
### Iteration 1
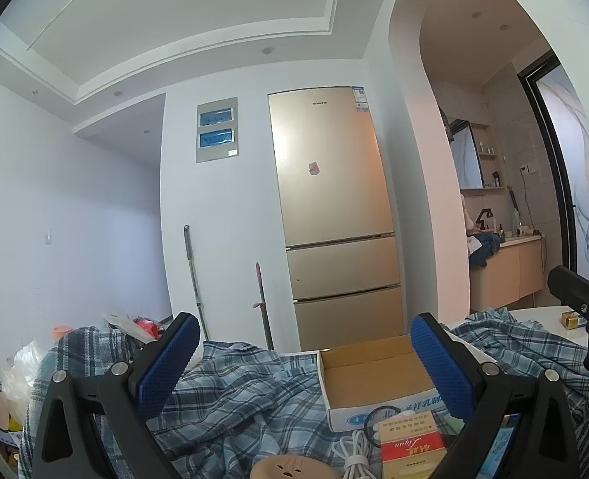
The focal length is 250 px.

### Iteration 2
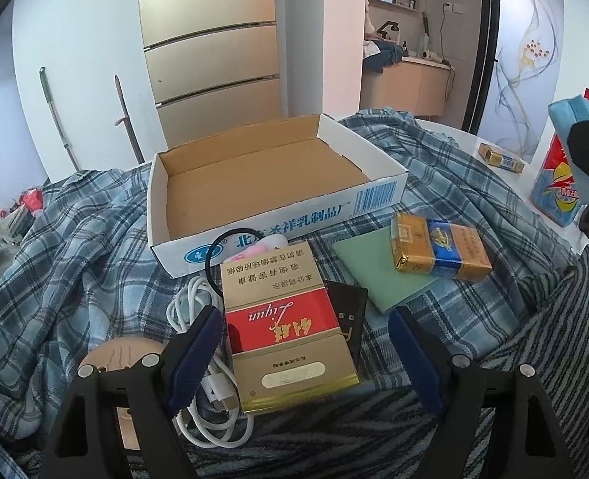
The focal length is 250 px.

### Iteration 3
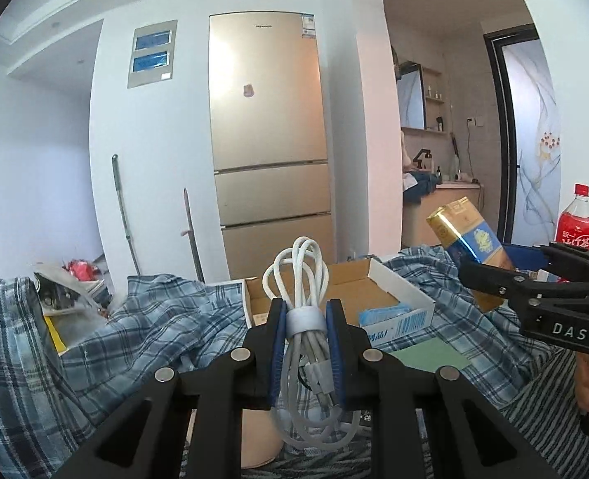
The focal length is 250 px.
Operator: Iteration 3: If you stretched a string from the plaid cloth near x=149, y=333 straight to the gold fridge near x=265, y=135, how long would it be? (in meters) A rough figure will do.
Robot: Approximately 0.9 metres.
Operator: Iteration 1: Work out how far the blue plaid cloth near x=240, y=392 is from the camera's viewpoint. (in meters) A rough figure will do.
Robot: Approximately 0.3 metres.
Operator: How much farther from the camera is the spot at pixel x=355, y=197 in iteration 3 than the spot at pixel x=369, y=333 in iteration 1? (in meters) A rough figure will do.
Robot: 0.3 metres.
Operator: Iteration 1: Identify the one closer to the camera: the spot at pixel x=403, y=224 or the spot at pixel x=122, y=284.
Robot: The spot at pixel x=403, y=224.
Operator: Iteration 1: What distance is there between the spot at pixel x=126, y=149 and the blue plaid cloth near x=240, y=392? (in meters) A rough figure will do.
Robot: Approximately 3.4 metres.
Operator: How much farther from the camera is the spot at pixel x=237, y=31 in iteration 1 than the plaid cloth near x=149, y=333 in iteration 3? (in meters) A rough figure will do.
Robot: 1.1 metres.
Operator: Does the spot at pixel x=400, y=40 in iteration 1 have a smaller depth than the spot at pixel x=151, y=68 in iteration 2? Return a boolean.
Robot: False
